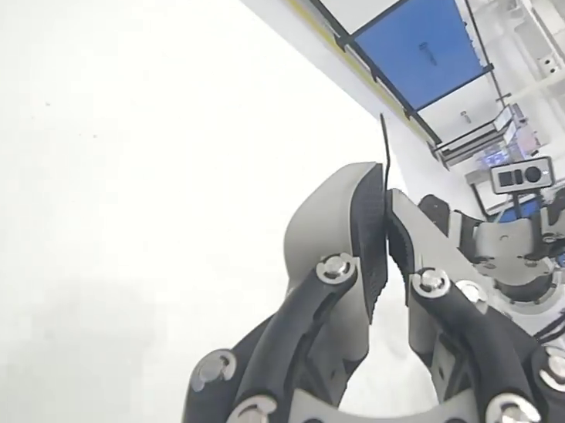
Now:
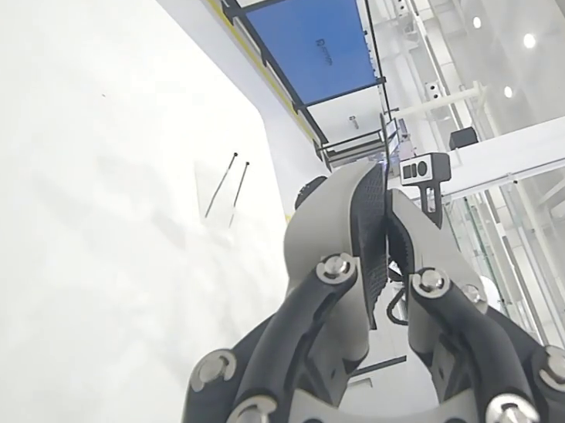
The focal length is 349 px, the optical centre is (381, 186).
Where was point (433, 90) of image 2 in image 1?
[548, 64]
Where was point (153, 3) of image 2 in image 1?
[294, 51]
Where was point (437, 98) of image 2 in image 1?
[554, 72]
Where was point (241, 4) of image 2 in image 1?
[350, 31]
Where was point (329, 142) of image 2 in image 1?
[443, 142]
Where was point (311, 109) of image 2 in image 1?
[422, 112]
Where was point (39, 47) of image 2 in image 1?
[231, 107]
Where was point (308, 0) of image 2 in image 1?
[407, 8]
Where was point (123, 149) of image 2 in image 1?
[294, 176]
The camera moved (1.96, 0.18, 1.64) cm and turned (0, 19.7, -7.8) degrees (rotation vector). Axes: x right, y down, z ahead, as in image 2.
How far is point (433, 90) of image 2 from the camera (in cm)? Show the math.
Match in image 1: (548, 64)
Lens distortion: small
Without the rotation = (548, 64) rotated by (0, -19.7, 7.8) degrees = (430, 90)
Disparity in x = 430 - 433 = -3 px, too small to triangulate
Depth: about 502.1 cm
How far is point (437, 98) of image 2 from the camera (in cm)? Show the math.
Match in image 1: (554, 72)
Lens distortion: small
Without the rotation = (554, 72) rotated by (0, -19.7, 7.8) degrees = (434, 98)
Disparity in x = 434 - 437 = -3 px, too small to triangulate
Depth: about 498.1 cm
